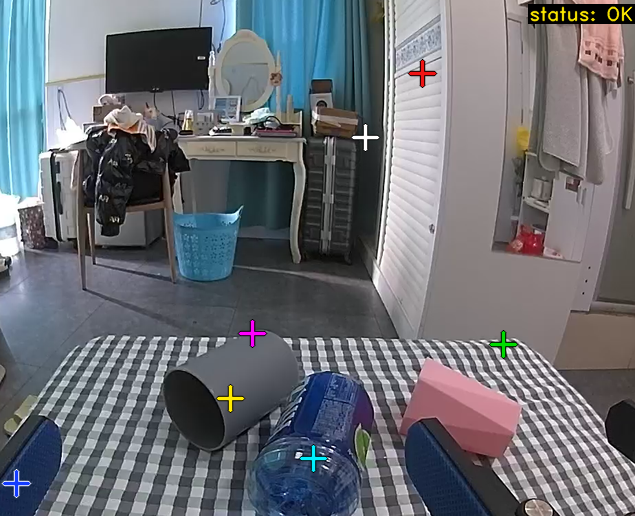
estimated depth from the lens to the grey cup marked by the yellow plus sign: 285 mm
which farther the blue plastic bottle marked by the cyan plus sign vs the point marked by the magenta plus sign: the point marked by the magenta plus sign
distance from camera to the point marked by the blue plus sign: 62 mm
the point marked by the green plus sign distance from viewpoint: 516 mm
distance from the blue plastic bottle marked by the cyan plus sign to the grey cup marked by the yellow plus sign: 87 mm
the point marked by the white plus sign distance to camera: 2461 mm
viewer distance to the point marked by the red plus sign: 1434 mm
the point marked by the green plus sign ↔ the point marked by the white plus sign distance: 2114 mm
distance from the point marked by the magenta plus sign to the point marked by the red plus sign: 1388 mm
